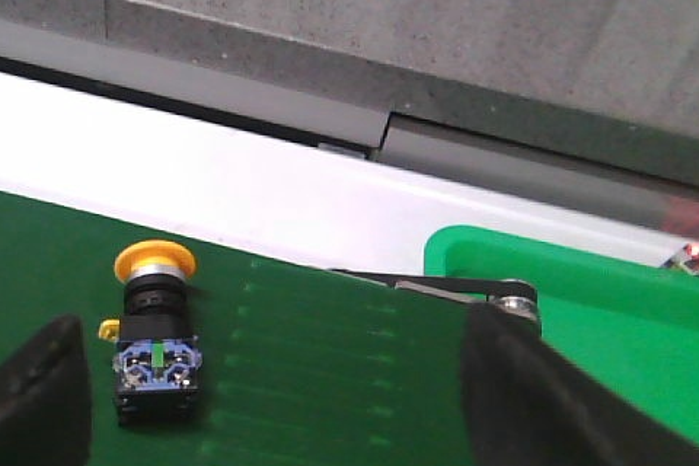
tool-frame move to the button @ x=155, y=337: left: 5.2 centimeters; down: 10.0 centimeters; forward: 15.7 centimeters
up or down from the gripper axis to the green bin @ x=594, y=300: down
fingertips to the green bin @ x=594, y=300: 42.7 centimeters
